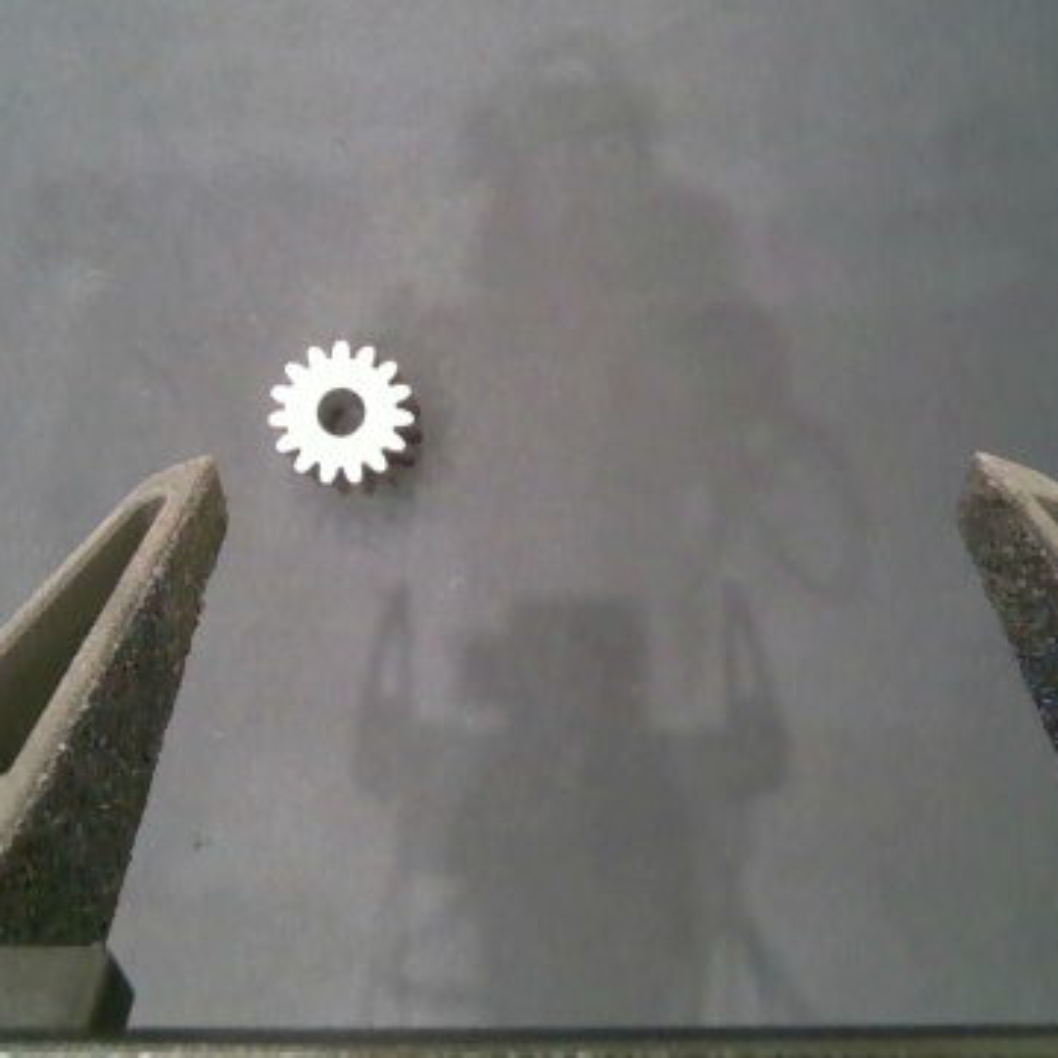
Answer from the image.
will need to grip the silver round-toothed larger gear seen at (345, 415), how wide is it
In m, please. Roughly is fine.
0.04
